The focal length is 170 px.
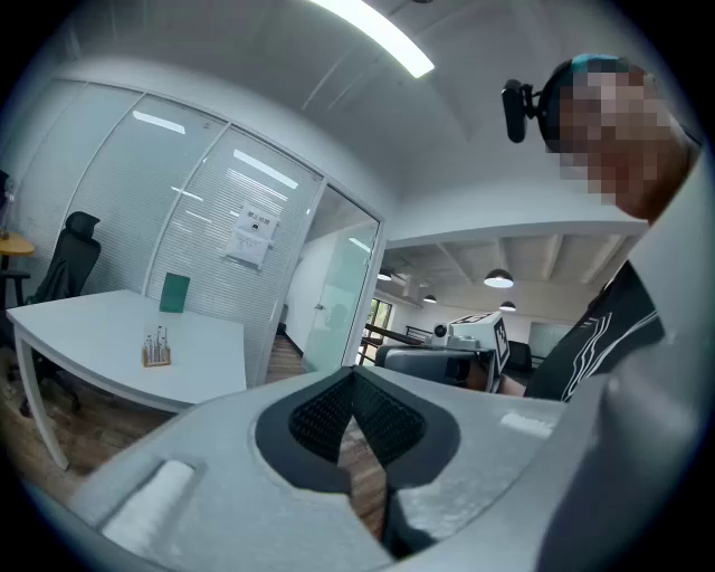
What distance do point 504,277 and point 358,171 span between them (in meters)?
2.787

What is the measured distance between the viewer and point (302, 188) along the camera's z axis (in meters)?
1.552

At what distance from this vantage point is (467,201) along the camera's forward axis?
160.3cm

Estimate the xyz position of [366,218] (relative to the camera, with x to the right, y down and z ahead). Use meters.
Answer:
(0.169, -0.892, 2.228)

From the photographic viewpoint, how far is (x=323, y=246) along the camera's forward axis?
209.1cm

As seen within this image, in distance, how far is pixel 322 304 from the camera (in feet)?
7.944

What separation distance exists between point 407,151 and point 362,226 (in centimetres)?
157.2

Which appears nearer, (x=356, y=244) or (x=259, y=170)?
(x=259, y=170)

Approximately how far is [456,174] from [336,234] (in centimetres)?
180.0

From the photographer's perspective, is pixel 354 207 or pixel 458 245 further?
pixel 458 245

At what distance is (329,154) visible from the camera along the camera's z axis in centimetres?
170.4

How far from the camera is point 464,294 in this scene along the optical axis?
491.7 centimetres

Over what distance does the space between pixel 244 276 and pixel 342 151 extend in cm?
186.7

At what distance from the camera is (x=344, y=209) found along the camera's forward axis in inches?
79.16

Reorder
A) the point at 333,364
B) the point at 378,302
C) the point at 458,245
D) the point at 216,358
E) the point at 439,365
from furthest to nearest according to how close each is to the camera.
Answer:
1. the point at 378,302
2. the point at 458,245
3. the point at 333,364
4. the point at 216,358
5. the point at 439,365

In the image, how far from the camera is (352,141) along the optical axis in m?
1.896

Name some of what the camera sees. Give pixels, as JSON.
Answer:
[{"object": "holder", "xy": [156, 349]}]

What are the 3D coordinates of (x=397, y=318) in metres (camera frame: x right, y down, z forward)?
(1.368, 1.161, 5.274)
